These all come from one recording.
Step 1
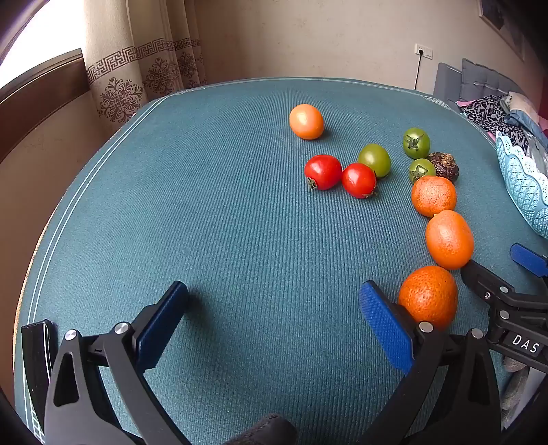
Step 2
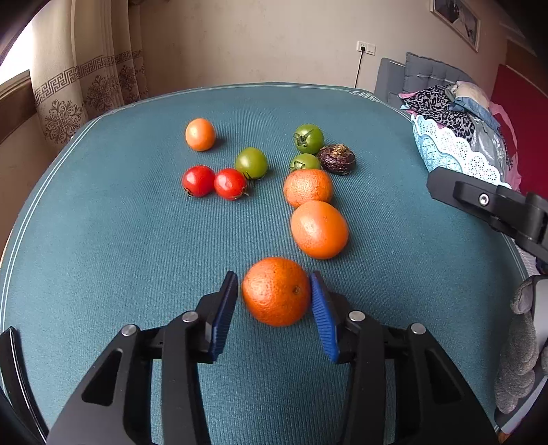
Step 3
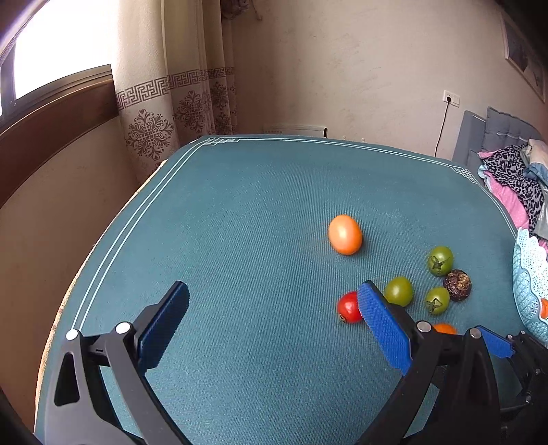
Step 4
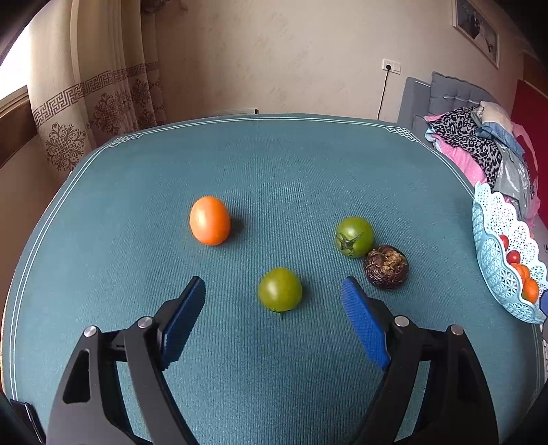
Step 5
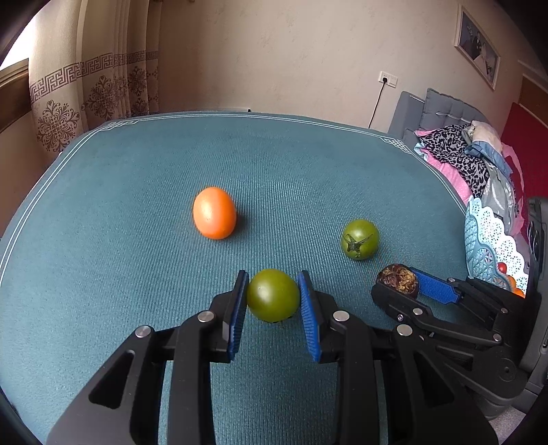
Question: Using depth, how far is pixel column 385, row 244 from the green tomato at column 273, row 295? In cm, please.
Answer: 14.8

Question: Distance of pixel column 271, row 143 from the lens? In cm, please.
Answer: 30.4

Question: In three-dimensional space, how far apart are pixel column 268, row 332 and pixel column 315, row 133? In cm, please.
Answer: 35.1

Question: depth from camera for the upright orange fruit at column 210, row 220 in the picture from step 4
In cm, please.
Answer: 16.3

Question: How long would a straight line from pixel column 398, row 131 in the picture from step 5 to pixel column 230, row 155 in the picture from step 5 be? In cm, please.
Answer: 161.8

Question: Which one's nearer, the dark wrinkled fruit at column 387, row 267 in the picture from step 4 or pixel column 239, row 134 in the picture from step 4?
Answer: dark wrinkled fruit at column 387, row 267 in the picture from step 4

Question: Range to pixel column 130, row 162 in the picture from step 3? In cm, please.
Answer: 48.8

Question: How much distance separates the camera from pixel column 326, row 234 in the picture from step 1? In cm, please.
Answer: 13.5

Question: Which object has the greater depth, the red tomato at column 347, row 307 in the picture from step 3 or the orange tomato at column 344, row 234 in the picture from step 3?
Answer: orange tomato

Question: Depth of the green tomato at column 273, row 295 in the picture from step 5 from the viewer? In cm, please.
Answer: 10.4

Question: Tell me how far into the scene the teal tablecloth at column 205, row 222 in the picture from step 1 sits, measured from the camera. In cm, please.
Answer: 14.5

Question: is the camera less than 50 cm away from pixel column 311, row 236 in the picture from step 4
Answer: yes

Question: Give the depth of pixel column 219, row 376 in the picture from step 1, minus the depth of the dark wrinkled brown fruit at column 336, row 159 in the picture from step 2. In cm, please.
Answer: -11.3

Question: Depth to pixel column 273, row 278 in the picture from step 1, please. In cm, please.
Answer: 11.9

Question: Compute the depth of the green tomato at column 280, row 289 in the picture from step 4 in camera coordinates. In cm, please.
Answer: 12.9

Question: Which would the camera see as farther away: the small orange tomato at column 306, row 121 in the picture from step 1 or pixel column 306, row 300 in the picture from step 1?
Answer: small orange tomato at column 306, row 121 in the picture from step 1

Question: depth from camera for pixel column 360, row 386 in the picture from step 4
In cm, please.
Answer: 10.3

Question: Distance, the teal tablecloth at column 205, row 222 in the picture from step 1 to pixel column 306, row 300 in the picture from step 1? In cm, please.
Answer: 8.7

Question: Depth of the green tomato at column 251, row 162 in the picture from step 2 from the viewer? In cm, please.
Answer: 18.0

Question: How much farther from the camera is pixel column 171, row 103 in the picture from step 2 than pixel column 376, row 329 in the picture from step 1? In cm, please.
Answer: 25.8

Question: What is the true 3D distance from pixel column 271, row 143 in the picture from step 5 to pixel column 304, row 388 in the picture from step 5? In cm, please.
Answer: 30.4

